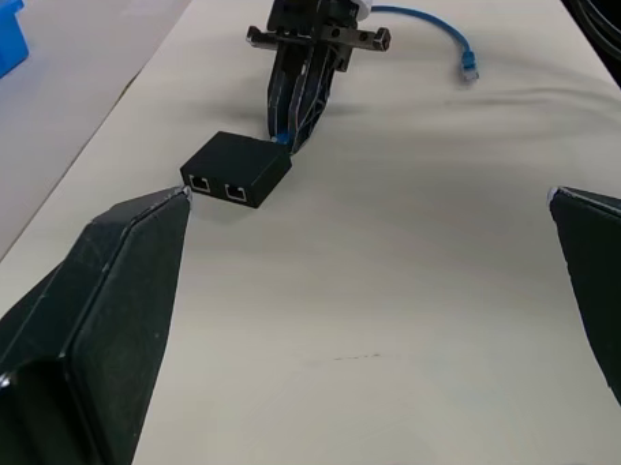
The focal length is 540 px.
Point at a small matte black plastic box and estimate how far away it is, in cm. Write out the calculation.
Location: (238, 169)
Edges: (191, 157), (280, 179)
Apparent size = sqrt((280 - 191)**2 + (179 - 157)**2) = 92 px
Actual size ~ 5.8 cm
Depth = focal length * actual size / apparent size = 540 * 5.8 / 92 = 34.0 cm
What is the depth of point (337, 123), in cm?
37.6
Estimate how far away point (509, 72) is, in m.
0.404
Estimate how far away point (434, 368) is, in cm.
22.3
